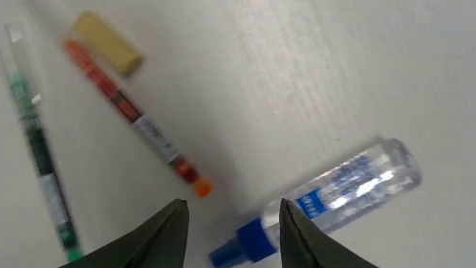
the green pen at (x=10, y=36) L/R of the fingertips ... Left.
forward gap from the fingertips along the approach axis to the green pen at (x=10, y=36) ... 98 mm.
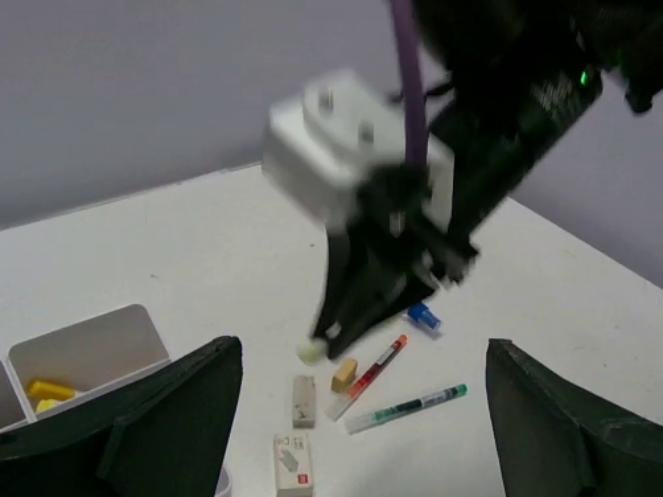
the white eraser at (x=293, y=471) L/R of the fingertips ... Left.
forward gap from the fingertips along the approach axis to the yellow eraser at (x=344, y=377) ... 183 mm.
